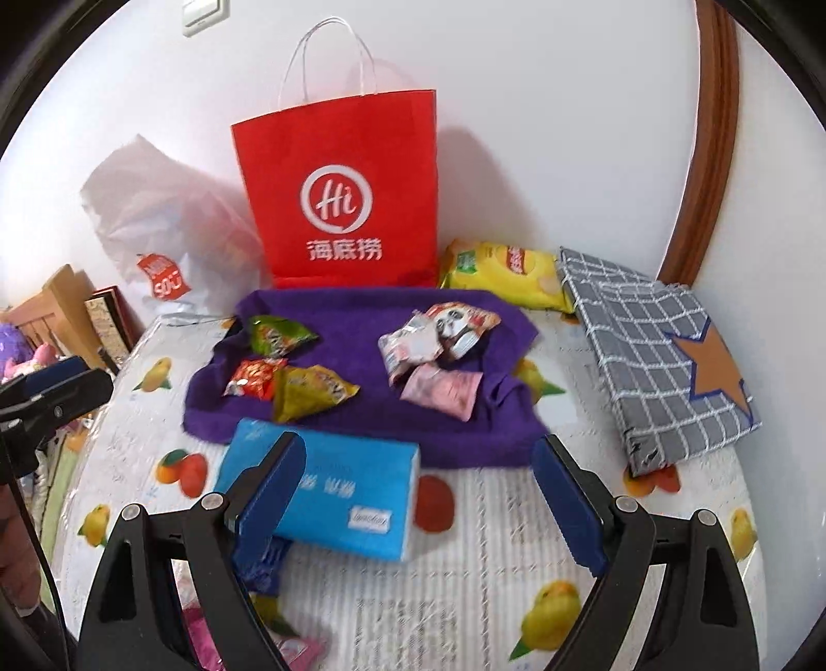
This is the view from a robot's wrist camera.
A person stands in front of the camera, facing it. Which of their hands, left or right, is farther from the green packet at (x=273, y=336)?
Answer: left
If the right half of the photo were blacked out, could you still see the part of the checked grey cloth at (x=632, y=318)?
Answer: no
